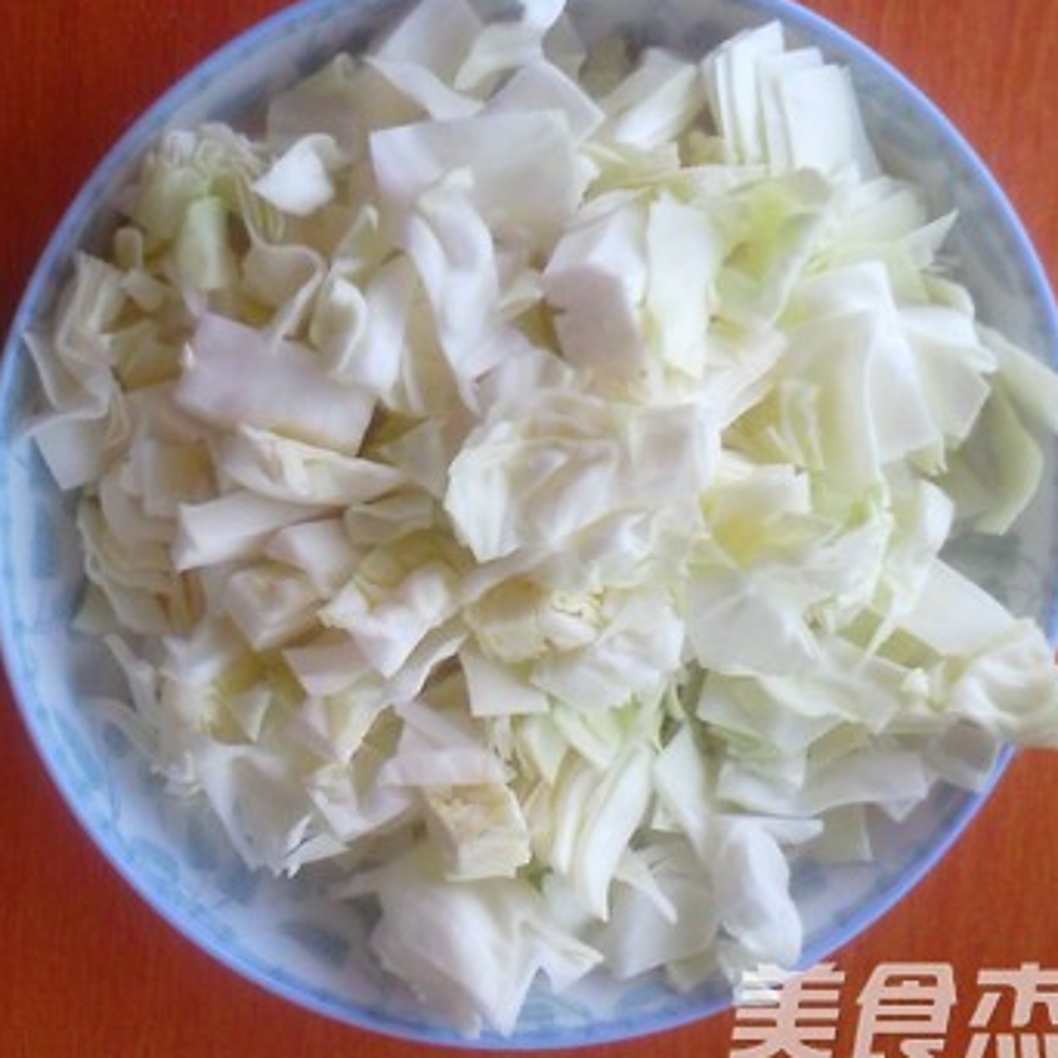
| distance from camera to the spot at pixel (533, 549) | 47 cm |
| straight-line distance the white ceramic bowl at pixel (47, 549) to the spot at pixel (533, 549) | 10 cm |
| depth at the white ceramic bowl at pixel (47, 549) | 51 cm |
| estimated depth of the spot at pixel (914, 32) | 53 cm |
